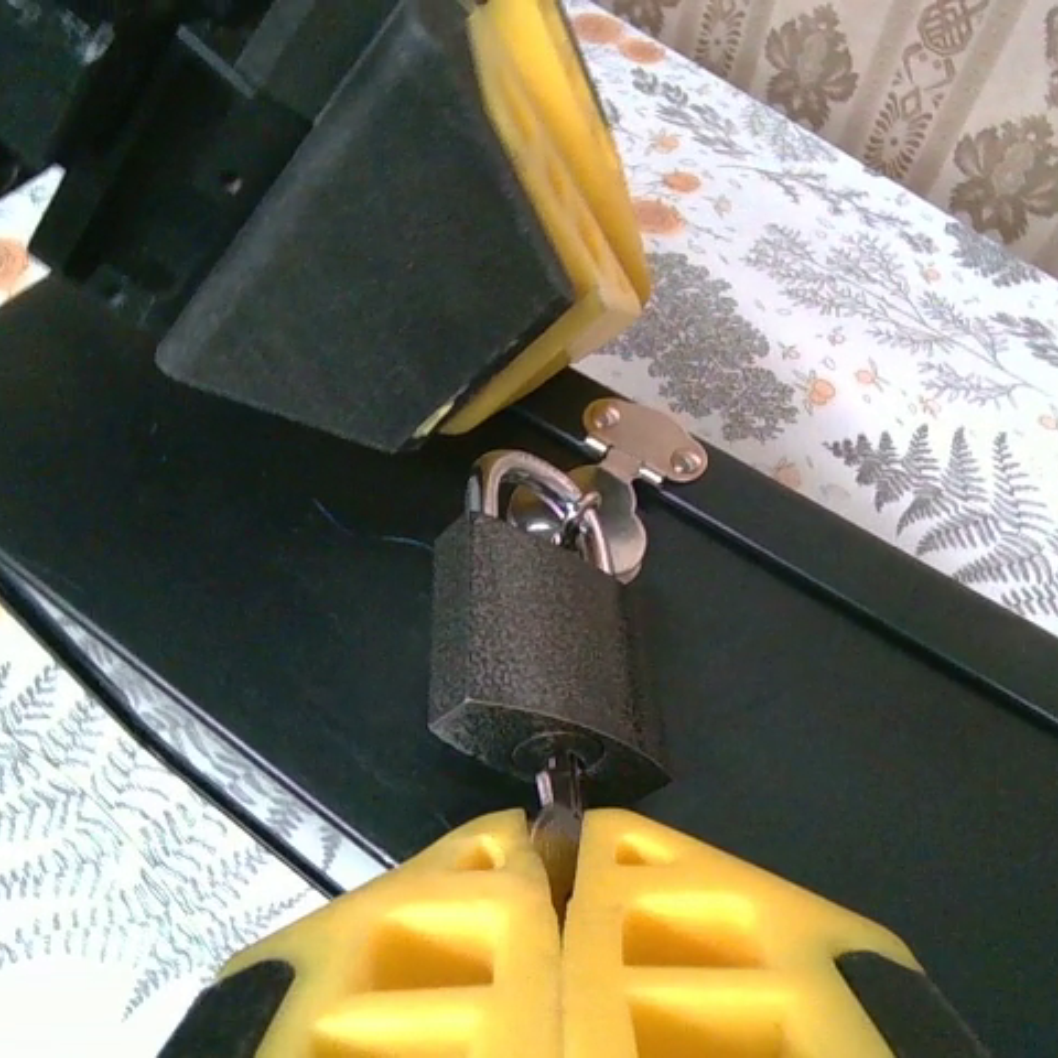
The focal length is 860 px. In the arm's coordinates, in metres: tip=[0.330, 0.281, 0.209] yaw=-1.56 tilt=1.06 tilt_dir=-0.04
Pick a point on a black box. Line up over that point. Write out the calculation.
Black box: pixel (898, 728)
Going straight down, the gripper lands at: (493, 1037)
Gap right in the image ≈ 0.051 m
Gap up in the image ≈ 0.022 m
Image right, in the arm's axes = (cos(yaw), sin(yaw)) = (cos(-1.56), sin(-1.56)) = (0.011, -1.000)
Image up, in the arm's axes = (-sin(yaw), cos(yaw)) = (1.000, 0.011)
Move = gap right × image right + gap up × image up = 0.051 × (0.011, -1.000) + 0.022 × (1.000, 0.011) = (0.023, -0.051) m
Target = tip + move = (0.330, 0.281) + (0.023, -0.051) = (0.353, 0.230) m
Length of the move = √(0.023² + (-0.051)²) = 0.056 m
Lined up before moving (within 0.02 m)? 0.056 ≥ 0.02, so no
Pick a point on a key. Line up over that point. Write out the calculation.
Key: pixel (556, 799)
Going straight down, the gripper lands at: (493, 1037)
Gap right in the image ≈ 0.000 m
Gap up in the image ≈ 0.006 m
Image right, in the arm's axes = (cos(yaw), sin(yaw)) = (cos(-1.56), sin(-1.56)) = (0.011, -1.000)
Image up, in the arm's axes = (-sin(yaw), cos(yaw)) = (1.000, 0.011)
Move = gap right × image right + gap up × image up = 0.000 × (0.011, -1.000) + 0.006 × (1.000, 0.011) = (0.006, 0.000) m
Target = tip + move = (0.330, 0.281) + (0.006, 0.000) = (0.336, 0.281) m
Length of the move = √(0.006² + 0.000²) = 0.006 m
Lined up before moving (within 0.02 m)? 0.006 < 0.02, so yes
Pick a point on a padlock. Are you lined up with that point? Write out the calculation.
Padlock: pixel (534, 640)
Going straight down, the gripper lands at: (493, 1037)
Gap right in the image ≈ -0.003 m
Gap up in the image ≈ 0.023 m
Image right, in the arm's axes = (cos(yaw), sin(yaw)) = (cos(-1.56), sin(-1.56)) = (0.011, -1.000)
Image up, in the arm's axes = (-sin(yaw), cos(yaw)) = (1.000, 0.011)
Move = gap right × image right + gap up × image up = -0.003 × (0.011, -1.000) + 0.023 × (1.000, 0.011) = (0.023, 0.003) m
Target = tip + move = (0.330, 0.281) + (0.023, 0.003) = (0.353, 0.284) m
Length of the move = √(0.023² + 0.003²) = 0.023 m
Lined up (within 0.02 m)? 0.023 ≥ 0.02, so no
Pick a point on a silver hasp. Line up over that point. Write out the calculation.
Silver hasp: pixel (644, 448)
Going straight down, the gripper lands at: (493, 1037)
Gap right in the image ≈ 0.017 m
Gap up in the image ≈ 0.068 m
Image right, in the arm's axes = (cos(yaw), sin(yaw)) = (cos(-1.56), sin(-1.56)) = (0.011, -1.000)
Image up, in the arm's axes = (-sin(yaw), cos(yaw)) = (1.000, 0.011)
Move = gap right × image right + gap up × image up = 0.017 × (0.011, -1.000) + 0.068 × (1.000, 0.011) = (0.068, -0.016) m
Target = tip + move = (0.330, 0.281) + (0.068, -0.016) = (0.398, 0.265) m
Length of the move = √(0.068² + (-0.016)²) = 0.070 m
Lined up before moving (within 0.02 m)? 0.070 ≥ 0.02, so no
